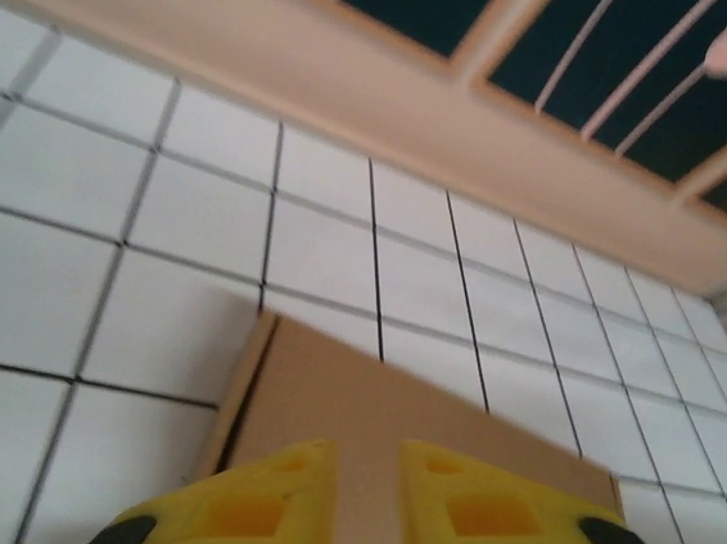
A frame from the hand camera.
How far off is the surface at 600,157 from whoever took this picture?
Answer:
596 millimeters
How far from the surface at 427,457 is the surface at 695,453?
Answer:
581 millimeters
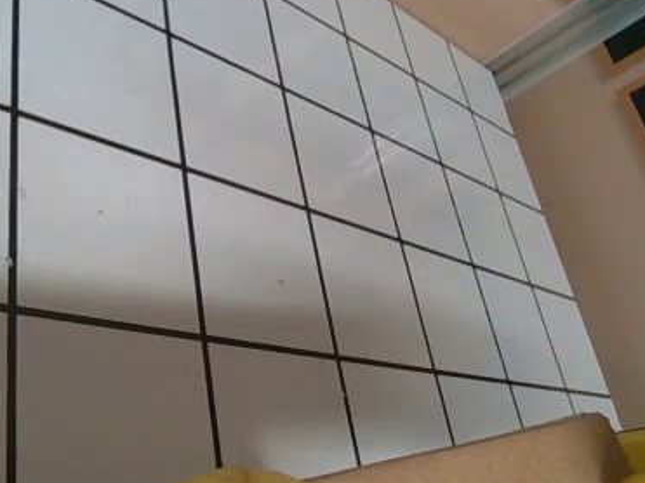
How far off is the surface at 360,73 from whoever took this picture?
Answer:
595 millimeters
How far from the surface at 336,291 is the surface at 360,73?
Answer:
238 millimeters
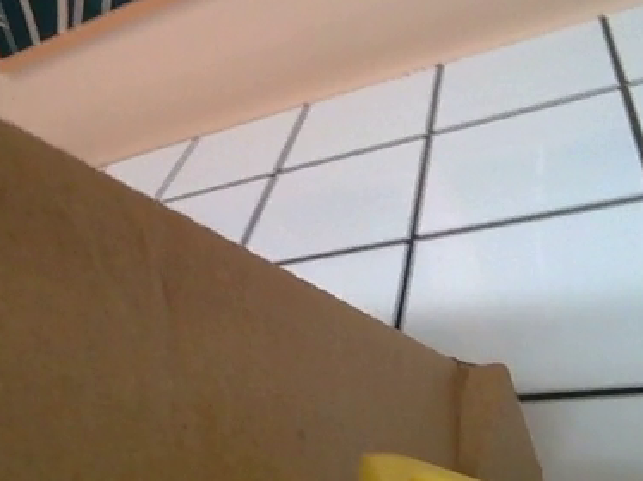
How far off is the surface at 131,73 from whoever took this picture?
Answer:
576 millimeters
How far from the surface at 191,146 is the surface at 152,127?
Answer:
86 millimeters
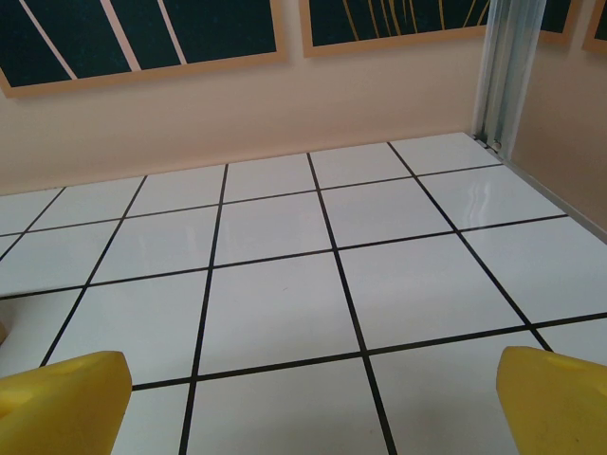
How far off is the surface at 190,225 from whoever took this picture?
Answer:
352 millimeters
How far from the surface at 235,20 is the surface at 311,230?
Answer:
262 millimeters
